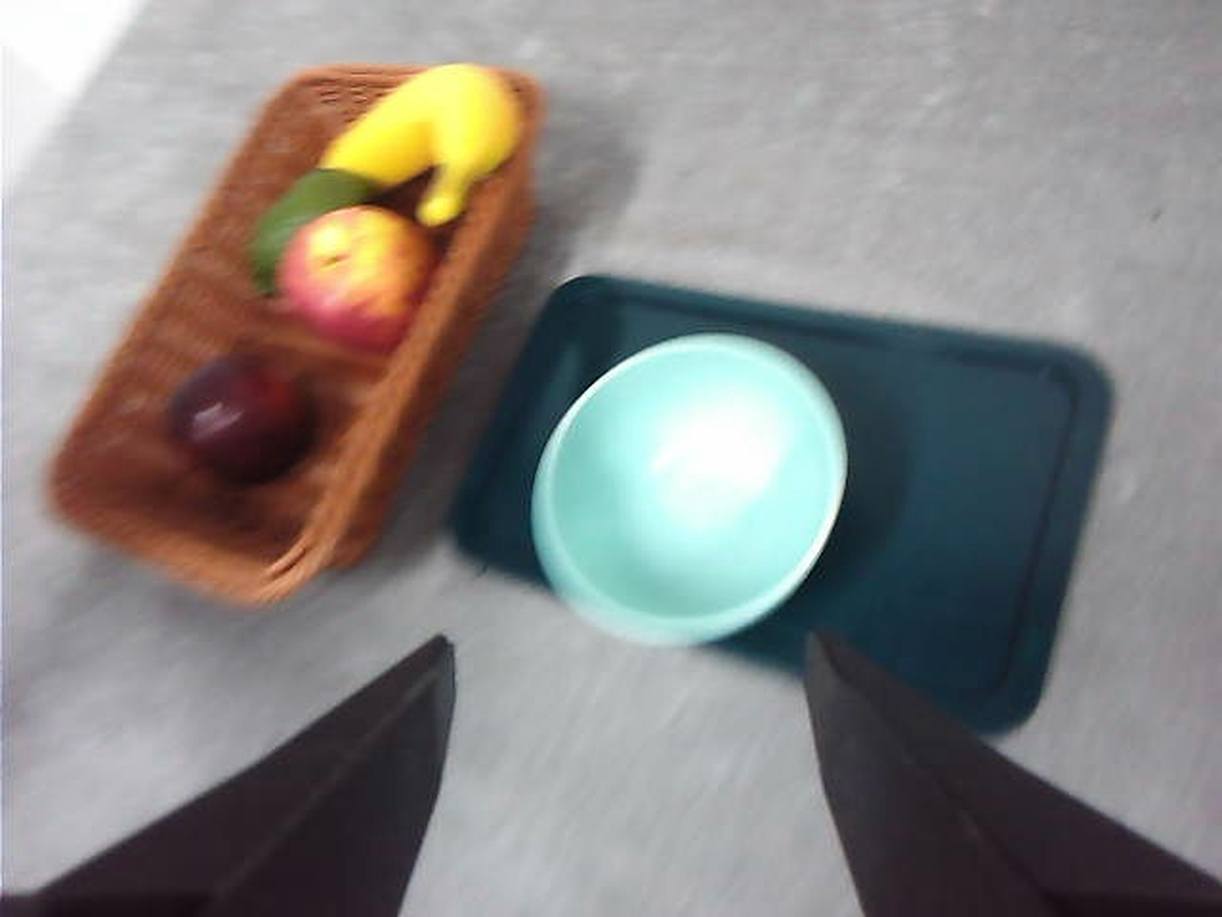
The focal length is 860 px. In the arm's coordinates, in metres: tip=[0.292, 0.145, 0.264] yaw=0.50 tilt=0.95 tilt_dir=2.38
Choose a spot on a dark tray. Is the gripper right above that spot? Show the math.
Dark tray: at (1003, 516)
Spot straight below the gripper: (870, 835)
Error right in the image ≈ 0.066 m
Error up in the image ≈ 0.113 m
Image right, in the arm's axes = (cos(yaw), sin(yaw)) = (cos(0.50), sin(0.50)) = (0.878, 0.479)
Image up, in the arm's axes = (-sin(yaw), cos(yaw)) = (-0.479, 0.878)
Move = error right · image right + error up · image up = 0.066 · (0.878, 0.479) + 0.113 · (-0.479, 0.878) = (0.004, 0.131) m
New position = tip + move = (0.292, 0.145) + (0.004, 0.131) = (0.296, 0.276) m
Distance to move = √(0.004² + 0.131²) = 0.131 m
Lined up (within 0.02 m)? 0.131 ≥ 0.02, so no
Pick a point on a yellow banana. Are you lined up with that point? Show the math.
Yellow banana: at (424, 132)
Spot straight below the gripper: (870, 835)
Error right in the image ≈ -0.167 m
Error up in the image ≈ 0.324 m
Image right, in the arm's axes = (cos(yaw), sin(yaw)) = (cos(0.50), sin(0.50)) = (0.878, 0.479)
Image up, in the arm's axes = (-sin(yaw), cos(yaw)) = (-0.479, 0.878)
Move = error right · image right + error up · image up = -0.167 · (0.878, 0.479) + 0.324 · (-0.479, 0.878) = (-0.302, 0.204) m
New position = tip + move = (0.292, 0.145) + (-0.302, 0.204) = (-0.010, 0.349) m
Distance to move = √((-0.302)² + 0.204²) = 0.364 m
Lined up (within 0.02 m)? 0.364 ≥ 0.02, so no
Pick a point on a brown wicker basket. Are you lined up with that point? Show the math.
Brown wicker basket: at (155, 346)
Spot straight below the gripper: (870, 835)
Error right in the image ≈ -0.344 m
Error up in the image ≈ 0.248 m
Image right, in the arm's axes = (cos(yaw), sin(yaw)) = (cos(0.50), sin(0.50)) = (0.878, 0.479)
Image up, in the arm's axes = (-sin(yaw), cos(yaw)) = (-0.479, 0.878)
Move = error right · image right + error up · image up = -0.344 · (0.878, 0.479) + 0.248 · (-0.479, 0.878) = (-0.421, 0.053) m
New position = tip + move = (0.292, 0.145) + (-0.421, 0.053) = (-0.129, 0.198) m
Distance to move = √((-0.421)² + 0.053²) = 0.424 m
Lined up (within 0.02 m)? 0.424 ≥ 0.02, so no
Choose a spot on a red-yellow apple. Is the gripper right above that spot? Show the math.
Red-yellow apple: at (354, 274)
Spot straight below the gripper: (870, 835)
Error right in the image ≈ -0.200 m
Error up in the image ≈ 0.245 m
Image right, in the arm's axes = (cos(yaw), sin(yaw)) = (cos(0.50), sin(0.50)) = (0.878, 0.479)
Image up, in the arm's axes = (-sin(yaw), cos(yaw)) = (-0.479, 0.878)
Move = error right · image right + error up · image up = -0.200 · (0.878, 0.479) + 0.245 · (-0.479, 0.878) = (-0.293, 0.119) m
New position = tip + move = (0.292, 0.145) + (-0.293, 0.119) = (-0.001, 0.264) m
Distance to move = √((-0.293)² + 0.119²) = 0.316 m
Lined up (within 0.02 m)? 0.316 ≥ 0.02, so no
